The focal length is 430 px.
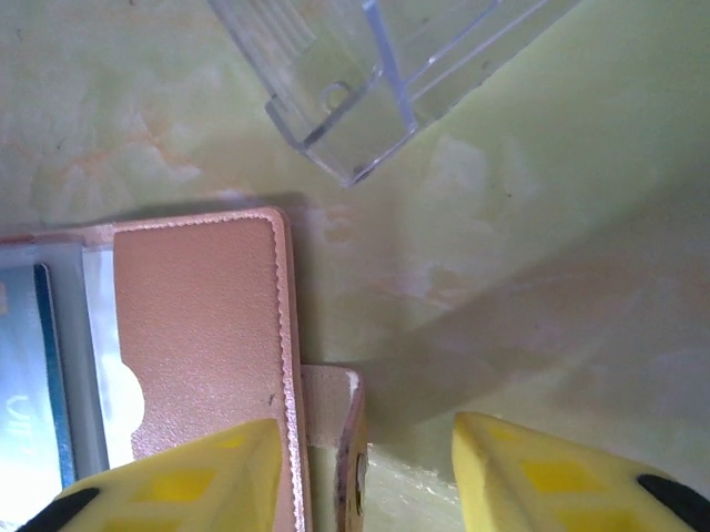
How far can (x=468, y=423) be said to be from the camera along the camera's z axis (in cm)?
8.3

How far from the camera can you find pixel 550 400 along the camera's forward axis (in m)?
0.092

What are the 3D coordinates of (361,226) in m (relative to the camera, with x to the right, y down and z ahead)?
(0.001, -0.010, 0.106)

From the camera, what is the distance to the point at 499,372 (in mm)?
96

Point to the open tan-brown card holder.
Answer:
(200, 333)

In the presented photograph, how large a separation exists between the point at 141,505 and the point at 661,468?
0.095 m

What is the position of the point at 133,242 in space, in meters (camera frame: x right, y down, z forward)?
(-0.064, -0.007, 0.123)

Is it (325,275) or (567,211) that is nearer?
(567,211)

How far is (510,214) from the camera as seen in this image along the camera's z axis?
0.093m

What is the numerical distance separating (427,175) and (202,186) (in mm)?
65

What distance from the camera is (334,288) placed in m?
0.110

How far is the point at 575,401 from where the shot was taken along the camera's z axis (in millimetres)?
91

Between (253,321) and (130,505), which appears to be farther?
(253,321)

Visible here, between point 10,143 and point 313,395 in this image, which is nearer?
point 313,395

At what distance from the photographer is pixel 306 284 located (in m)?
0.113

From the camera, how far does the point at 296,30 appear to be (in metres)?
0.109

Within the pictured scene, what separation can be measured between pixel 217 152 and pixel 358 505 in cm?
9.9

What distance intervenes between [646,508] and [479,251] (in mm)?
54
